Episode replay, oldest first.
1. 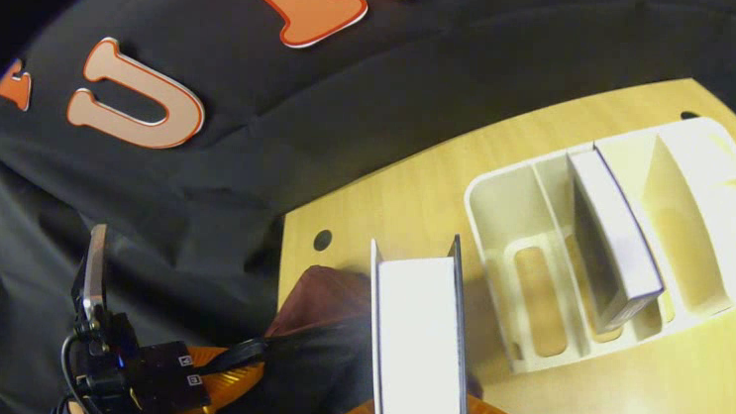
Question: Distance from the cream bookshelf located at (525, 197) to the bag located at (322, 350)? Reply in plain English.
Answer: Around 12.2 inches, point to point.

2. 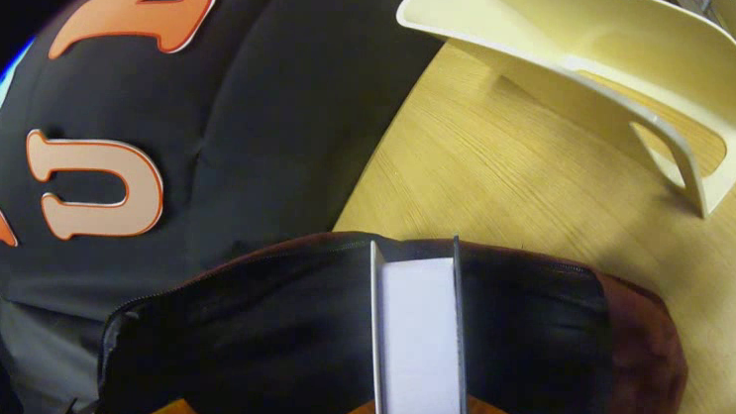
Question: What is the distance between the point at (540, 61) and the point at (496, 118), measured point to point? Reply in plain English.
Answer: Just about 9.4 inches.

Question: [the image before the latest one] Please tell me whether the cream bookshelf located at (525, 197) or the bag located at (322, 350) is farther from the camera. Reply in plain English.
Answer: The cream bookshelf lies farther out.

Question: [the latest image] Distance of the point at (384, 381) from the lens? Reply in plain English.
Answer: Roughly 4.0 inches.

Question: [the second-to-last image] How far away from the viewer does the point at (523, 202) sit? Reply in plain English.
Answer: I'd estimate 14.2 inches.

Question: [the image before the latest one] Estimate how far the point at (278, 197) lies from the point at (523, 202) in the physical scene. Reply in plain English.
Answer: It's about 22.2 inches.

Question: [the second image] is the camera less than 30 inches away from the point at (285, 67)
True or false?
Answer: True

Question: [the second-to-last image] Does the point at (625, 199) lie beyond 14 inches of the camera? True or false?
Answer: False

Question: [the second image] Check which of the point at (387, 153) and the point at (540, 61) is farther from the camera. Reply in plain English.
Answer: The point at (387, 153), I'd say.

